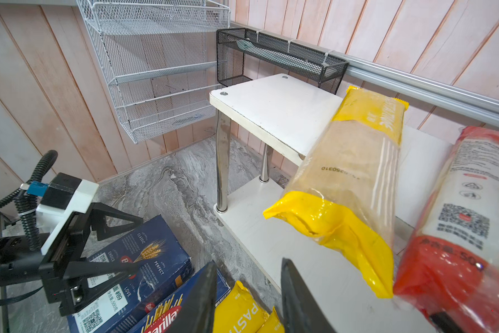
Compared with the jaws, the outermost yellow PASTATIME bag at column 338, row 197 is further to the right in the image.
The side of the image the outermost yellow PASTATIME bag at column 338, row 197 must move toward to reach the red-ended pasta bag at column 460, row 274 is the right.
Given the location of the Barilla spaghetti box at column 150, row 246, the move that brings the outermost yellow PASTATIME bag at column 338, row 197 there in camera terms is 269 mm to the left, 141 mm down and 266 mm forward.
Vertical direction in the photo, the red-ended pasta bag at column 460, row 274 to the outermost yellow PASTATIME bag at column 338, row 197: up.
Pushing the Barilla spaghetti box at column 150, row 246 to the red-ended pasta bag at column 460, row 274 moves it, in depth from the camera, closer
